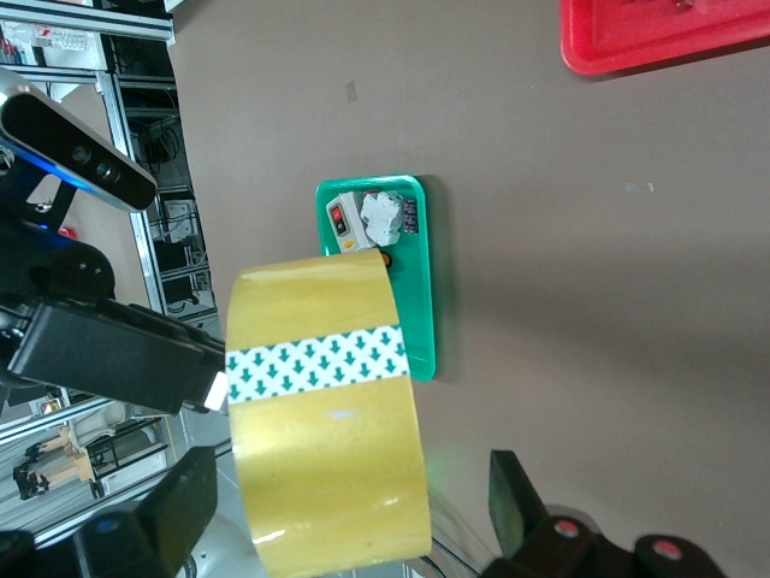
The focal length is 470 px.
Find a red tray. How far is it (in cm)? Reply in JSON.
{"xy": [608, 35], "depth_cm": 47.6}
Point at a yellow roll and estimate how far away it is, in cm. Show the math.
Pixel: (327, 448)
Opposite edges: (232, 430), (413, 400)
Span in pixels = √((413 - 232)² + (430 - 400)²) = 183 px
True span ≈ 5.3 cm
Depth = focal length · true span / span in pixels = 470 · 5.3 / 183 = 13.6 cm
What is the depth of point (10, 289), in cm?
18.9
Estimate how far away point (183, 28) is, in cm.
111.6
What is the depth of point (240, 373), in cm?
14.0
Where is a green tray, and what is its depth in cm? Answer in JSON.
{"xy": [410, 270], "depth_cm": 75.3}
